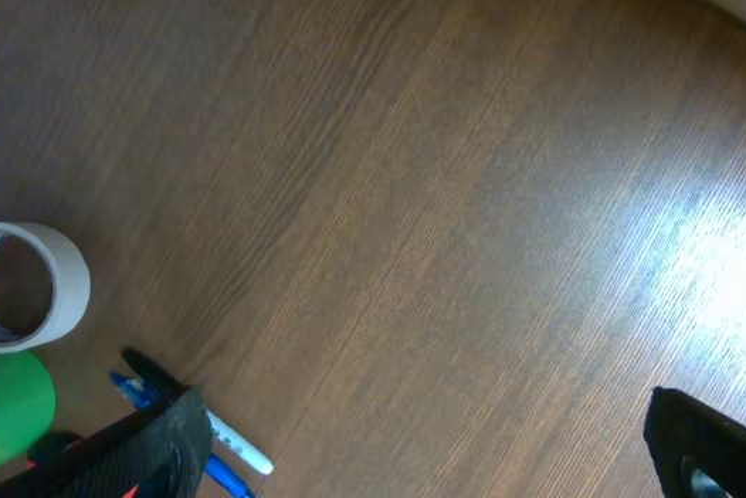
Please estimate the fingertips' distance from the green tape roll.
36.6 centimetres
